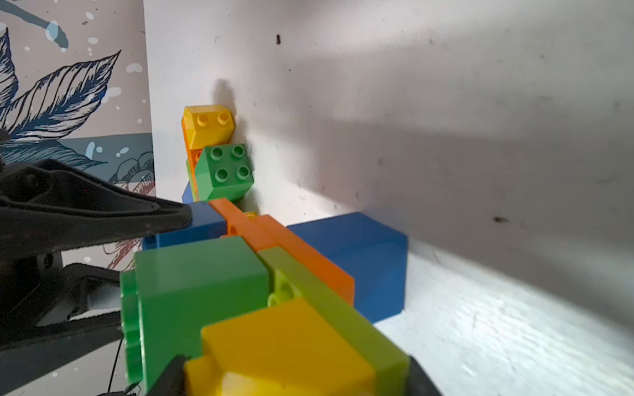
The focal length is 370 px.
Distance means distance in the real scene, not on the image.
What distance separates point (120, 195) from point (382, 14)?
0.416 ft

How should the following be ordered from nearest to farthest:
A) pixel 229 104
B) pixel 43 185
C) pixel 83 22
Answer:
1. pixel 43 185
2. pixel 229 104
3. pixel 83 22

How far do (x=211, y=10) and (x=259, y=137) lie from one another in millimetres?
133

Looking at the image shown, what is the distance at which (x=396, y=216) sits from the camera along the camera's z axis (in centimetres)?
15.3

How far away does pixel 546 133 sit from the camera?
102 mm

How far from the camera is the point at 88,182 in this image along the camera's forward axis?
0.499 ft

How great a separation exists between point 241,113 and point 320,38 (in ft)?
0.36

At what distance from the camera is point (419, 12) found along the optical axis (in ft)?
0.42

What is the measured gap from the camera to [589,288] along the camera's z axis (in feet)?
0.34

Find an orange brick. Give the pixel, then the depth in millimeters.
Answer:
(291, 248), 126 millimeters

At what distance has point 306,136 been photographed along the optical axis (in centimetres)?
19.9

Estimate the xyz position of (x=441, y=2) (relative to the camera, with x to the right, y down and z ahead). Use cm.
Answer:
(4.0, -6.0, 12.0)

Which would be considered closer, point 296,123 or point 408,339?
point 408,339

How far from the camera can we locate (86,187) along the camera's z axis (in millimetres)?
152

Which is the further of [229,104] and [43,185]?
[229,104]

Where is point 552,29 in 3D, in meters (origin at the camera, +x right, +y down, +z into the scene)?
(0.059, -0.040, 0.096)

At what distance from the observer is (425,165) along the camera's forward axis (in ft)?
0.45

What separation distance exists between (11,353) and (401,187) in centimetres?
14.7
